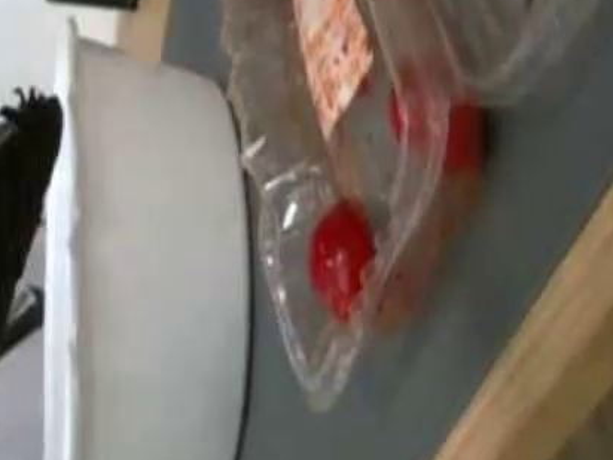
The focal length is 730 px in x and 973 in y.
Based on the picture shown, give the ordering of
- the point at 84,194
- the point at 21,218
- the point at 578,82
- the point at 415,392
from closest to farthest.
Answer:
the point at 21,218 → the point at 578,82 → the point at 415,392 → the point at 84,194

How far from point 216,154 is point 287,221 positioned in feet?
0.456

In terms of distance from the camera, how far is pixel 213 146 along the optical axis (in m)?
0.390

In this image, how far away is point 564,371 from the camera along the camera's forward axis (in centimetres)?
18.1

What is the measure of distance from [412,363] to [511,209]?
6.7 centimetres

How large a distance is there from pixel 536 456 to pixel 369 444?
0.255 ft

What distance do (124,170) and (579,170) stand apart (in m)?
0.240

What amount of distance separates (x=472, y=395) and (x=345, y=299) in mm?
44

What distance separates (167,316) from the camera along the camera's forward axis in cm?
34.9

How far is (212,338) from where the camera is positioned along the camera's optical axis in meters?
0.363

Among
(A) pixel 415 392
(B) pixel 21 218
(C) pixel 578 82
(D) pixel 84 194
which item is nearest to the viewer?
(B) pixel 21 218

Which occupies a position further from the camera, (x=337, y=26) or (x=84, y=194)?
(x=84, y=194)

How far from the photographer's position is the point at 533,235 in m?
0.183

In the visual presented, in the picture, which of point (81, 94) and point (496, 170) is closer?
point (496, 170)

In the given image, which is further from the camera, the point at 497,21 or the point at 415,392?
the point at 415,392

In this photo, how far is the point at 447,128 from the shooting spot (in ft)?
0.633

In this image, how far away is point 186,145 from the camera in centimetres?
38.2

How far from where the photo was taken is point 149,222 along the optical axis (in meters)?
0.350

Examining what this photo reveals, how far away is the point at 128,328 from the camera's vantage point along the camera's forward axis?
33.8 cm

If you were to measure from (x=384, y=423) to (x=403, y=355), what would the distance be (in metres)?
0.025

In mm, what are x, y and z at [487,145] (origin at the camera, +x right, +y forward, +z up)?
(50, 199, 18)

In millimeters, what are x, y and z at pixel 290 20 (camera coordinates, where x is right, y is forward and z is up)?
(-7, 302, 67)

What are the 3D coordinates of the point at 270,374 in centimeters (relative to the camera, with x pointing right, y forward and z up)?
(-1.8, 36.3, -5.2)
